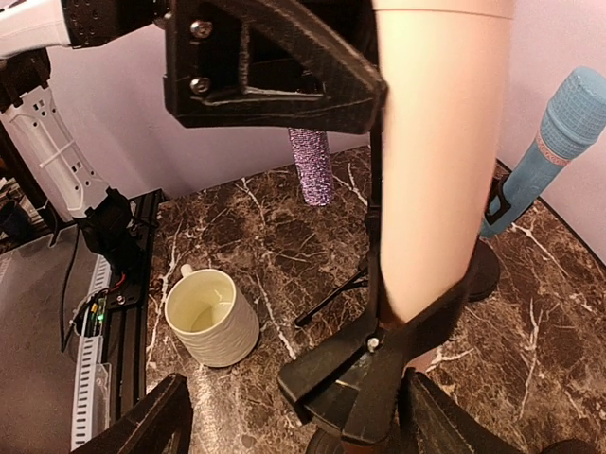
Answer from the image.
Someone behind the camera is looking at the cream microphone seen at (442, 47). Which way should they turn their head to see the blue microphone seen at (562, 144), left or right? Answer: Right
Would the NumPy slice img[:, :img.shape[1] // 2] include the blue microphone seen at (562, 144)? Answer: No
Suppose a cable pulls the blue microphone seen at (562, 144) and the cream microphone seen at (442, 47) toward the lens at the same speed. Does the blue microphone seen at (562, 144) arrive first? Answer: No
